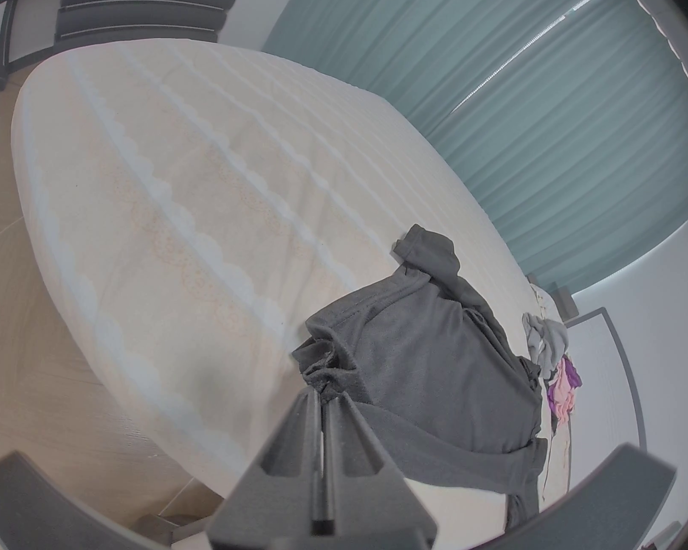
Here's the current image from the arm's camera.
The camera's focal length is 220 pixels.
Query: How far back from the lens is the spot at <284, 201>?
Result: 0.183 m
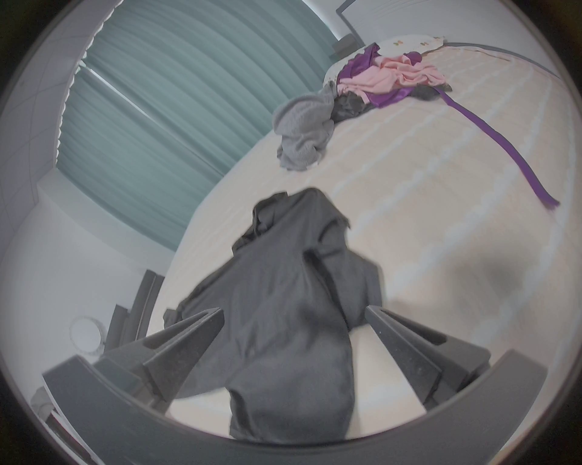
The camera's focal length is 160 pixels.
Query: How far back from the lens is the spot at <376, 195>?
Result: 0.173 m
